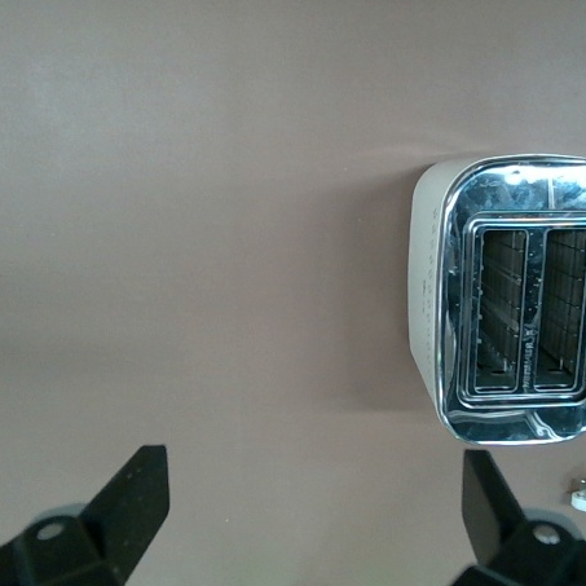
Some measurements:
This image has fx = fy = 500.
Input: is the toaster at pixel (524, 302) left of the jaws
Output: Nope
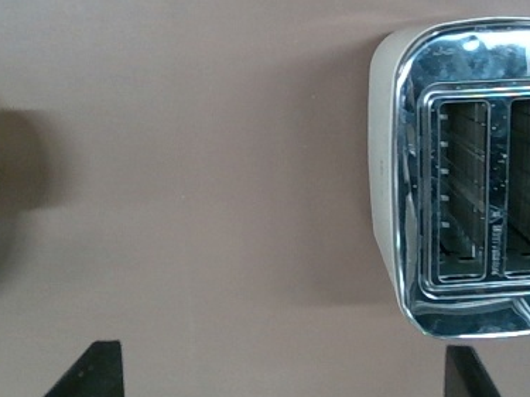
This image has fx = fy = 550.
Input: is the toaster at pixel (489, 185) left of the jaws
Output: Nope
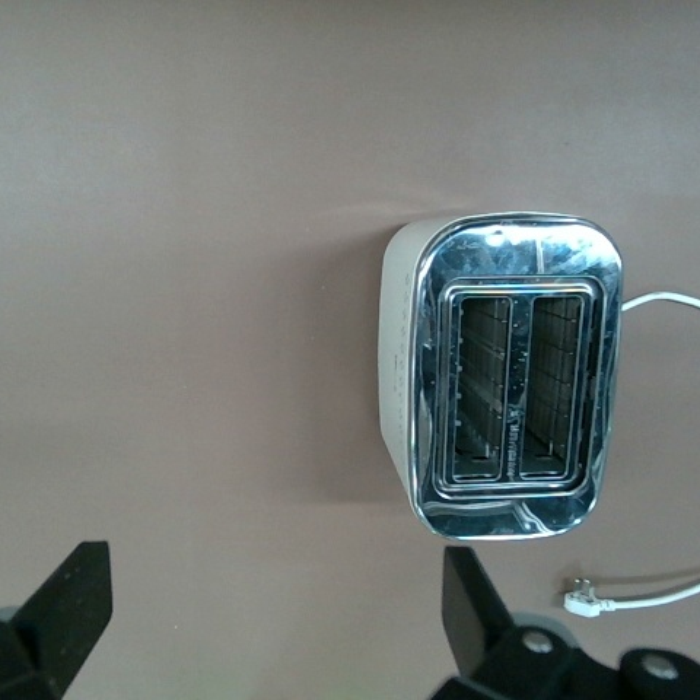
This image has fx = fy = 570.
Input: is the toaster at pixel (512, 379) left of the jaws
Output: Nope
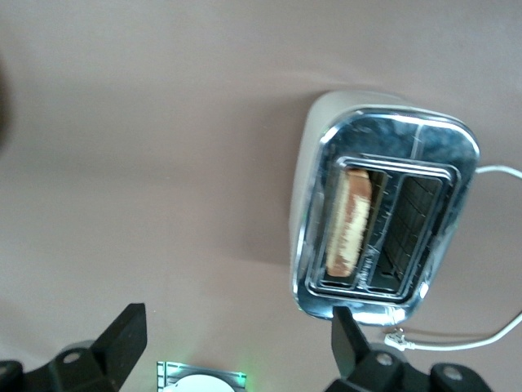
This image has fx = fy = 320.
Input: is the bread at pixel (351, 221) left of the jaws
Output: Nope
